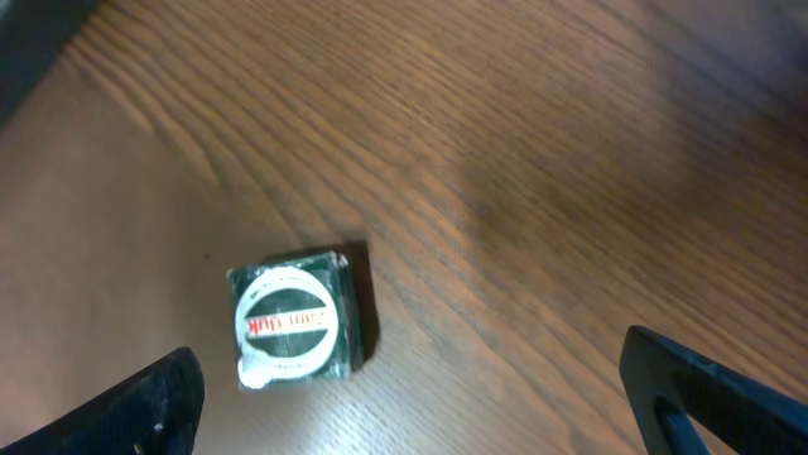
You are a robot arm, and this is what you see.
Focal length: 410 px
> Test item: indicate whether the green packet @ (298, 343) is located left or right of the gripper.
Left
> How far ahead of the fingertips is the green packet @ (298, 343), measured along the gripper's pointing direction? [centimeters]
~9.0 centimeters
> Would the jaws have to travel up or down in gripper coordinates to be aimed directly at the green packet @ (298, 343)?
Down
